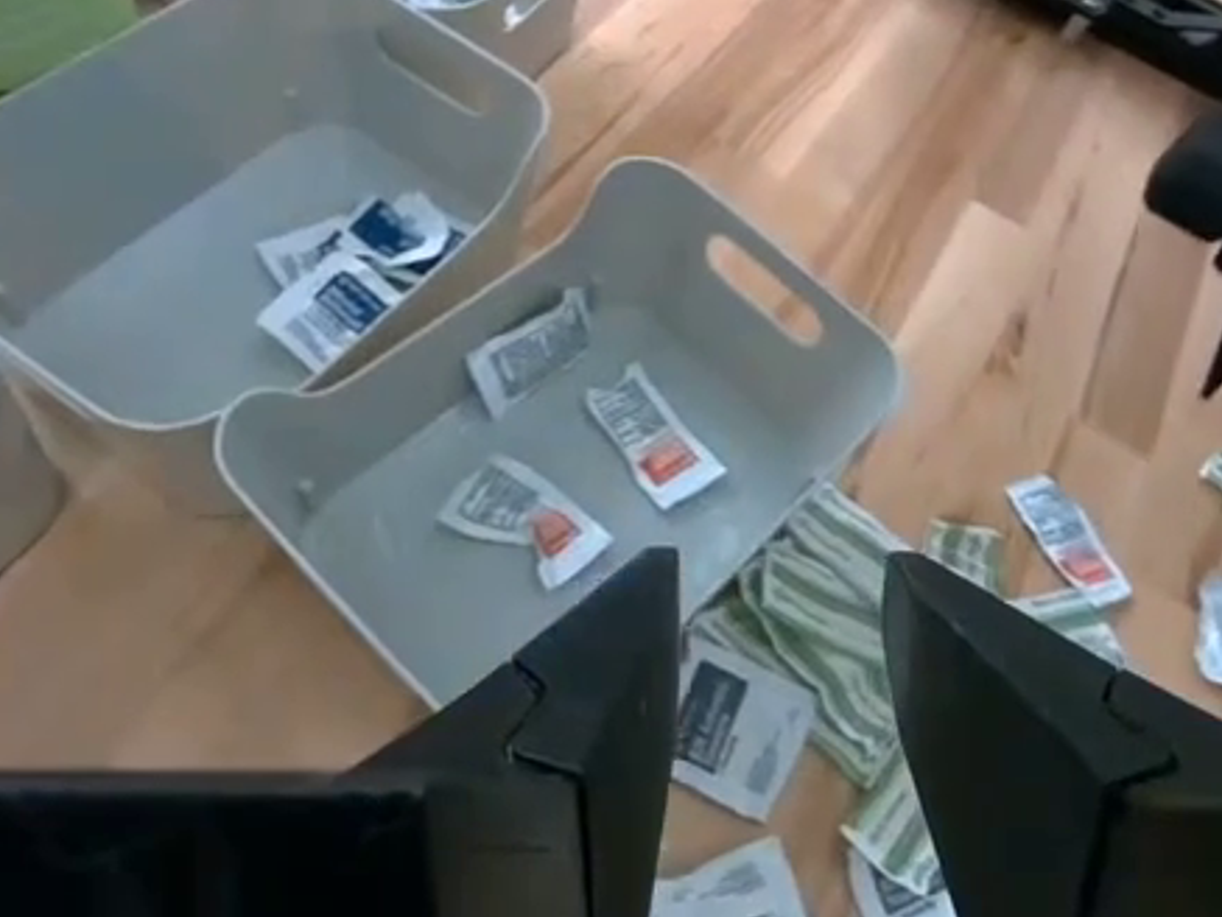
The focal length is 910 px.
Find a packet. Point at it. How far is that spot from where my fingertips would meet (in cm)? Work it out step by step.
Where the fingertips would meet: at (780, 601), depth ≈ 11.0 cm
Packet: at (675, 468), depth ≈ 36.4 cm
Ahead = object depth - fingertip depth = 36.4 - 11.0 = 25.4 cm
Right of the fingertips ≈ -1.9 cm
Down from the fingertips ≈ -0.9 cm
Straight-line distance = √(ahead² + right² + down²) = √(25.4² + (-1.9)² + (-0.9)²) = 25.5 cm
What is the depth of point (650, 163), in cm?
33.8
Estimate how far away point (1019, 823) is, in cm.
7.1
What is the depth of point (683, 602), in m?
0.34
